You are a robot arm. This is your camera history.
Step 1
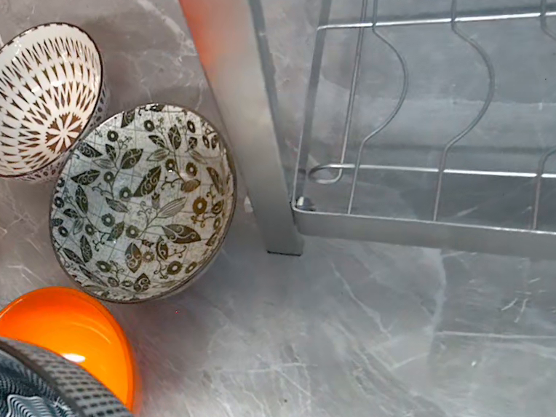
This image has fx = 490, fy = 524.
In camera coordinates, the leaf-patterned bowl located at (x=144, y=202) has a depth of 32.4 centimeters.
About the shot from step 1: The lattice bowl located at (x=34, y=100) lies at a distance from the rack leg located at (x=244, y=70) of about 26.4 centimeters.
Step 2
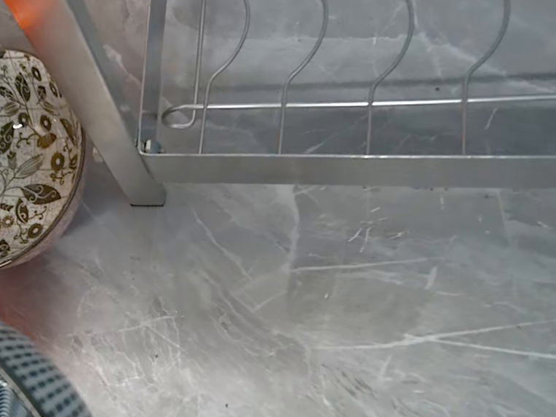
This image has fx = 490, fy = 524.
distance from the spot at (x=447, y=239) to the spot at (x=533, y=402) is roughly 7.7 centimeters
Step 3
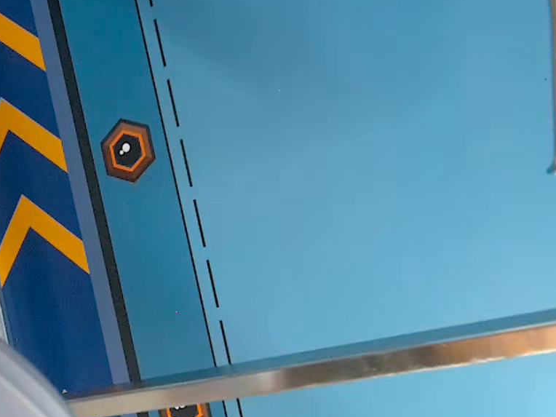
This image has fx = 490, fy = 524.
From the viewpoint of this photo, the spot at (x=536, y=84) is 36.1 centimeters away.
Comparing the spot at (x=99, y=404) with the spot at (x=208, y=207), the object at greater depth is the spot at (x=208, y=207).
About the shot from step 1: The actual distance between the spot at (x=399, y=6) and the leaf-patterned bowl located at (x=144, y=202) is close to 19.9 centimeters.
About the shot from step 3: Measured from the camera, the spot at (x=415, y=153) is 36.6 centimeters away.
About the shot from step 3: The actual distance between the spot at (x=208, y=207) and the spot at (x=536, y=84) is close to 20.8 centimeters.
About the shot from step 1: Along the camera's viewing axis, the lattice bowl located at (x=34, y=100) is 35.9 centimeters out.
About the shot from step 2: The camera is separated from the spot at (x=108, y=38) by 31.3 centimeters.
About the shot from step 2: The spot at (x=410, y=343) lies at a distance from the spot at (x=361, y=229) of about 5.8 centimeters.
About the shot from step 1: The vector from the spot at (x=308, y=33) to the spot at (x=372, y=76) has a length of 5.5 centimeters.
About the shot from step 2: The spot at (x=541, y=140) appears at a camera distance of 29.8 centimeters.
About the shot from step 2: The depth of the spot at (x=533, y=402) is 25.9 centimeters.
